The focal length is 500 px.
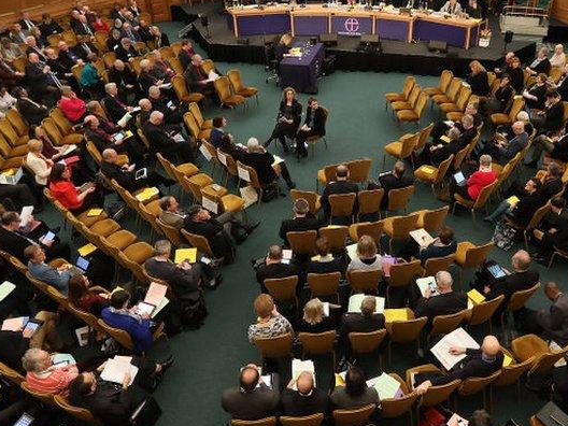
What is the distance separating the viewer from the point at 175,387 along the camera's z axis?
6724 millimetres

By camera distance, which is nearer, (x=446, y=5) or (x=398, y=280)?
(x=398, y=280)

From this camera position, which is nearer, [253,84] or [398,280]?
[398,280]

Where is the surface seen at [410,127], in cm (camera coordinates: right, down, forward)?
(319, -214, 1239)

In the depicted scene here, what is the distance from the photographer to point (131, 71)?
45.0 ft

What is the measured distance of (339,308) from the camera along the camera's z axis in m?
6.63

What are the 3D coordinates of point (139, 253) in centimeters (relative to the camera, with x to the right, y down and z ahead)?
(-212, 62, 800)

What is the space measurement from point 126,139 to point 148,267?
4367mm

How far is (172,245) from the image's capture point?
29.3ft

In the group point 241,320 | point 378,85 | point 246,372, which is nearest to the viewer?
point 246,372

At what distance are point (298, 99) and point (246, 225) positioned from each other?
6036 millimetres

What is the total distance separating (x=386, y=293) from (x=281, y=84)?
8782 millimetres

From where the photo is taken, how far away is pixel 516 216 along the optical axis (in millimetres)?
8123

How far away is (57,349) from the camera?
717cm

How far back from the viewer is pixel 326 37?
16.1 m

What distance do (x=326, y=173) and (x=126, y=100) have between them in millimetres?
7038

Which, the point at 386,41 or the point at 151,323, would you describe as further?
the point at 386,41

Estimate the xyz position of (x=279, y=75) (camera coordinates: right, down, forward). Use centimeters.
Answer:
(-7, -393, 1486)

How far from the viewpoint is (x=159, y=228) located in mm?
8734

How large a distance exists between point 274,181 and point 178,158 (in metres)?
2.29

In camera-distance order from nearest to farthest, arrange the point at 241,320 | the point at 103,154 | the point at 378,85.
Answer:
1. the point at 241,320
2. the point at 103,154
3. the point at 378,85

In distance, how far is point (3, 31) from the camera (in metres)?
16.4

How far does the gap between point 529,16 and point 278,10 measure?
8.93 meters
